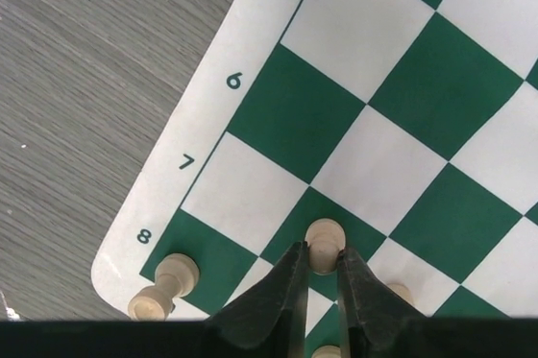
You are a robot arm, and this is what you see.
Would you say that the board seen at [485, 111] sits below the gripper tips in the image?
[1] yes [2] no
[2] no
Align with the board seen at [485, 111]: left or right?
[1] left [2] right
[2] right
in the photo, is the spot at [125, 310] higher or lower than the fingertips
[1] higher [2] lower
[2] lower
